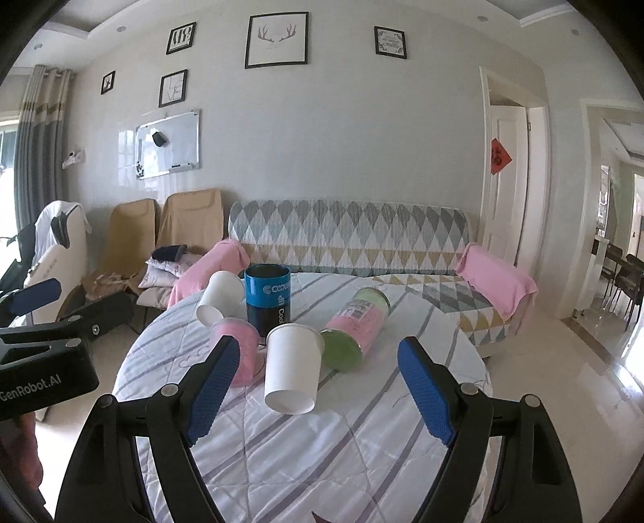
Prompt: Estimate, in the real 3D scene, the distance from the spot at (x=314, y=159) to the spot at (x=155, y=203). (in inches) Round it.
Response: 48 inches

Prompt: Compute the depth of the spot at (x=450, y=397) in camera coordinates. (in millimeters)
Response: 69 millimeters

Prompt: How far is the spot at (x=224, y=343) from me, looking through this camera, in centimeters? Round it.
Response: 10 centimeters

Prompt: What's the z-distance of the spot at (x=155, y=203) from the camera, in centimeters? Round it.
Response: 151 centimeters

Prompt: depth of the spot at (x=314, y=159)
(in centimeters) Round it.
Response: 144 centimeters

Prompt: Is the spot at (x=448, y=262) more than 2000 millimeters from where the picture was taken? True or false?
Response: false

